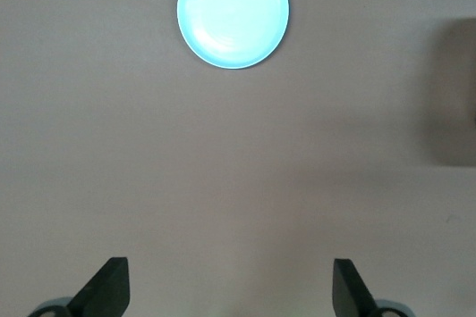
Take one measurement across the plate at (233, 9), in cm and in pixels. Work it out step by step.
Actual size ≈ 18.4 cm
Opposite edges: (177, 9), (288, 9)
Apparent size = 288 − 177 = 111 px
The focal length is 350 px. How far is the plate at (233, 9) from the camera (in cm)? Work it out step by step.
Distance = focal length × actual size ÷ apparent size = 350 × 18.4 ÷ 111 = 58.0 cm
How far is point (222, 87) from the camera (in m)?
0.616
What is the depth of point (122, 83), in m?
0.620
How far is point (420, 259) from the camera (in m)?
0.672
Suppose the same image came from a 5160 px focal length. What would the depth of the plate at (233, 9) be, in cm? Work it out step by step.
Distance = focal length × actual size ÷ apparent size = 5160 × 18.4 ÷ 111 = 855.4 cm
